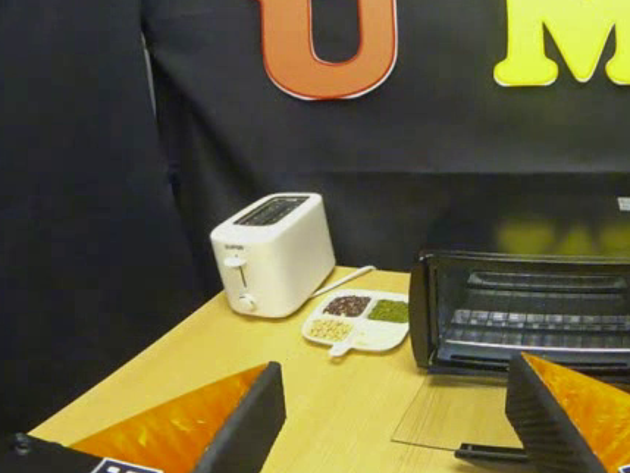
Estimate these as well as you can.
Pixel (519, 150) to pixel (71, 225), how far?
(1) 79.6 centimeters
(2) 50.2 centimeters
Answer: 1
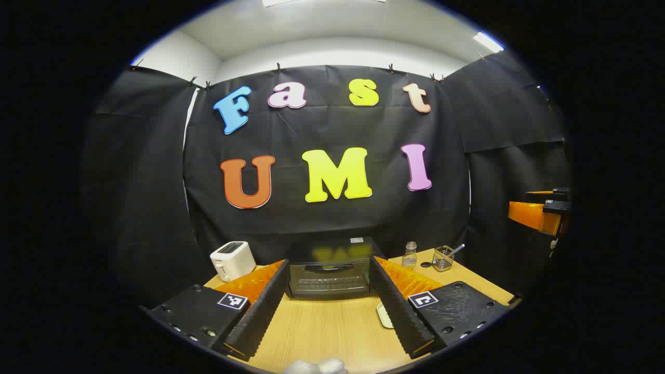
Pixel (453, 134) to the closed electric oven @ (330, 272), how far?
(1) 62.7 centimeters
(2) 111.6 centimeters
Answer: 2
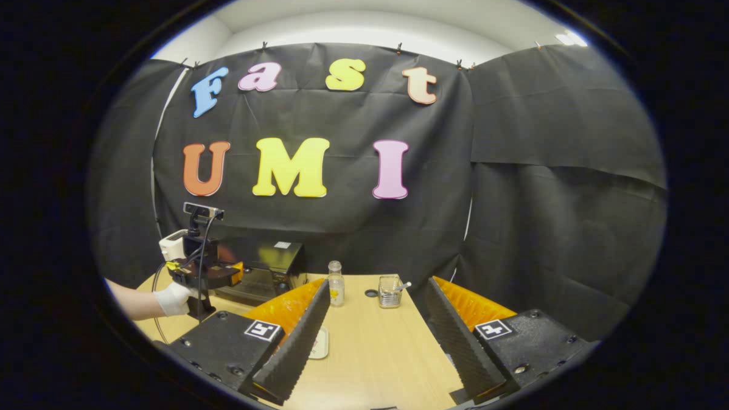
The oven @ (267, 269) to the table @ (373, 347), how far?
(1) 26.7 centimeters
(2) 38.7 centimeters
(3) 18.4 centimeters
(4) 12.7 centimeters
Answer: 2
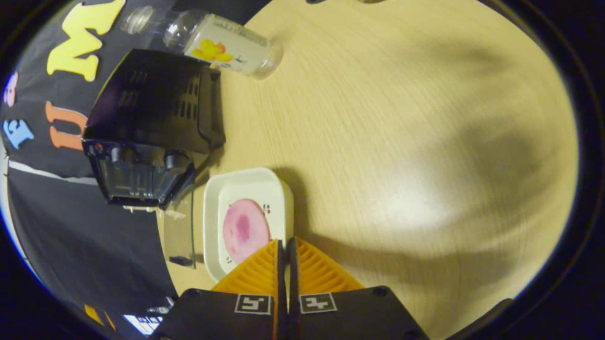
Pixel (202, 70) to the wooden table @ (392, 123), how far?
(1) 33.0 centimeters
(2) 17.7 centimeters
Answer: 1
